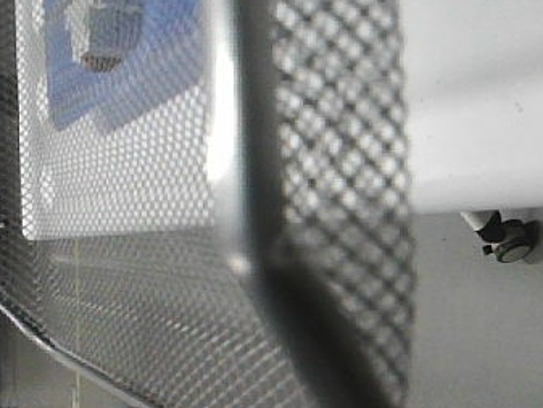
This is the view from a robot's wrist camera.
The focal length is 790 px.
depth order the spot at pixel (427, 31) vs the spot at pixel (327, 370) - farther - The spot at pixel (427, 31)
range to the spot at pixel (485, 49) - 22.8 cm
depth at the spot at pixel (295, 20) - 13.3 cm
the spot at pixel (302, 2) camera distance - 13.4 cm
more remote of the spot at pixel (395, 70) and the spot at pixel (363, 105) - The spot at pixel (395, 70)
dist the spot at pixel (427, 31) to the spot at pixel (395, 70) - 1.9 cm
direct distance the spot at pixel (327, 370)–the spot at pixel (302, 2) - 8.7 cm
